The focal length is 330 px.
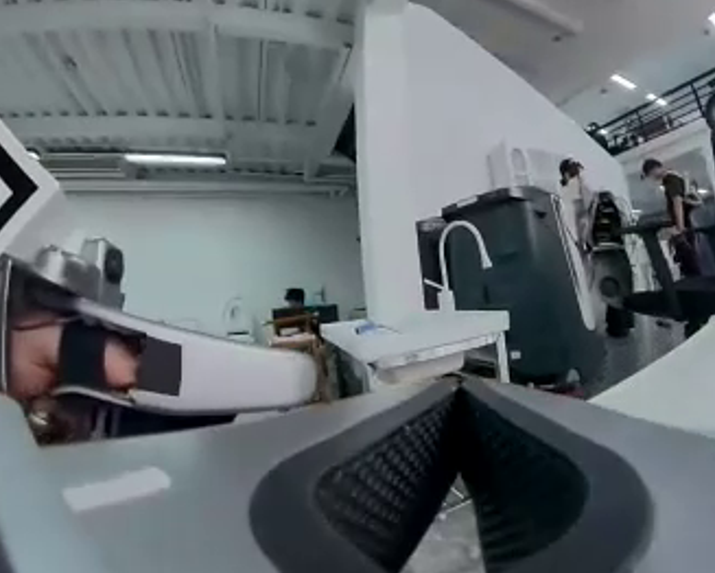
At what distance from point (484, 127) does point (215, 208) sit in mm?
3793

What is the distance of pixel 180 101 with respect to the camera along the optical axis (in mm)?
3118

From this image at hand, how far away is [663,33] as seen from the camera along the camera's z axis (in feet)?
10.264

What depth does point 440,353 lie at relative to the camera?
0.910 meters

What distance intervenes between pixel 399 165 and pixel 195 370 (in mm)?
1718

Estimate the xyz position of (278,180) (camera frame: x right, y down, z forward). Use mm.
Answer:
(-1204, -1507, 4878)

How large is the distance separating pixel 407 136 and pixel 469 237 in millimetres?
666

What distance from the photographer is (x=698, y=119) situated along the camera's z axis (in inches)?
121.05

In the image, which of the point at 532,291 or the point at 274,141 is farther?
the point at 274,141

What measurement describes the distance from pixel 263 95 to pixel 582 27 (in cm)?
693.2

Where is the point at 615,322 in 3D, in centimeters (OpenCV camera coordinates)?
(191.4, 36.7, 204.2)

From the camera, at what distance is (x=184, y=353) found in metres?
0.124

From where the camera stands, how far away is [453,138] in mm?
2732

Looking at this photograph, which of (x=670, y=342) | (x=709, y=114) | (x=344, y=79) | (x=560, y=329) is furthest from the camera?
(x=344, y=79)

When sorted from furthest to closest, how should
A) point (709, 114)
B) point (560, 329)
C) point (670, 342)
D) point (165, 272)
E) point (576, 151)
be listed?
point (165, 272), point (576, 151), point (670, 342), point (560, 329), point (709, 114)

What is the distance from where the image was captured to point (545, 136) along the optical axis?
308.7cm

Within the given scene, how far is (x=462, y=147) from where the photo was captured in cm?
275.9

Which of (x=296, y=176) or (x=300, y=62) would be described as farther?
(x=296, y=176)

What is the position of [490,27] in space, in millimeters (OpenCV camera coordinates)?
(2401, -5279, 5059)

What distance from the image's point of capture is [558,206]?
1.459 meters

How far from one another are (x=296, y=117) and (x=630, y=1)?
22.086 ft

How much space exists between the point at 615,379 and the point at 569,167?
170.1cm
